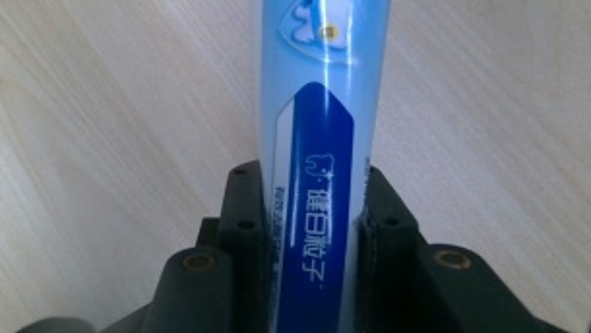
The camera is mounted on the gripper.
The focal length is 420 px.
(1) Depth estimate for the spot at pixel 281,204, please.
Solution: Around 7.6 cm.
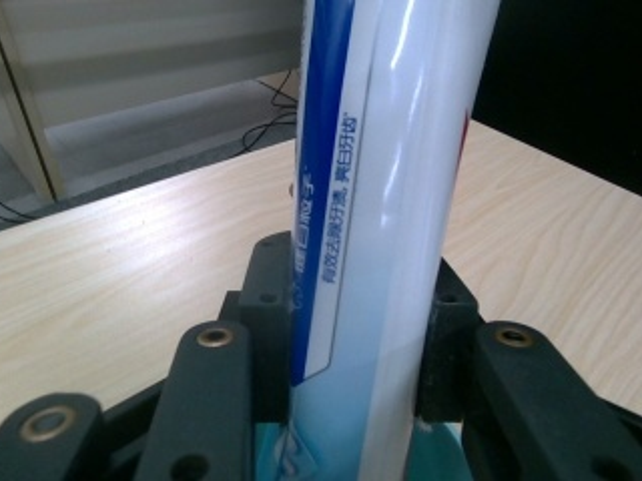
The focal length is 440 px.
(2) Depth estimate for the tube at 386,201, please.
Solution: Around 6.8 cm.
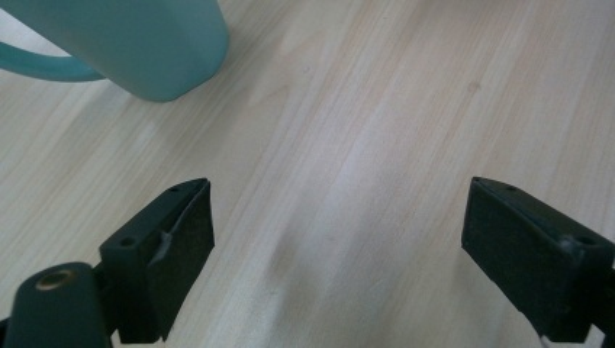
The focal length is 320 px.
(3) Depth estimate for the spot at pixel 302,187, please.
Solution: Around 15.1 cm.
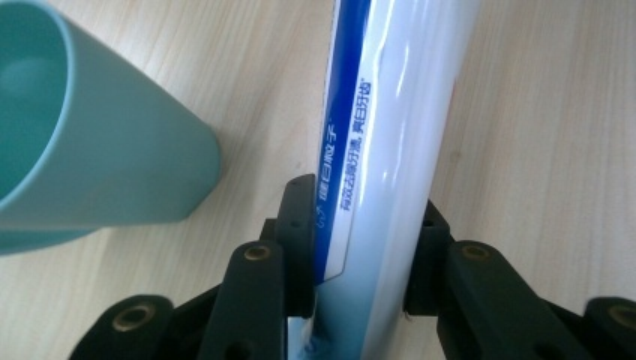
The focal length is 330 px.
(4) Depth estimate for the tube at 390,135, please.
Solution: Around 6.5 cm.
